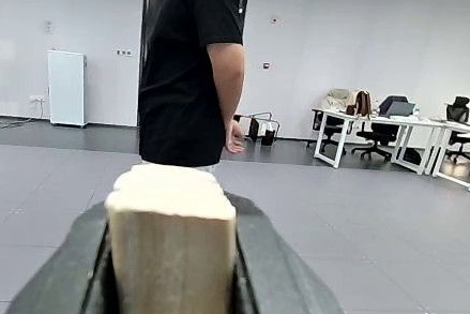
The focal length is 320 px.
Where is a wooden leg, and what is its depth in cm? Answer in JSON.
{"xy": [170, 213], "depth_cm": 6.0}
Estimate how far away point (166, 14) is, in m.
0.97
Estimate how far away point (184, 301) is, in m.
0.06
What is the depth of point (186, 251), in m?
0.06
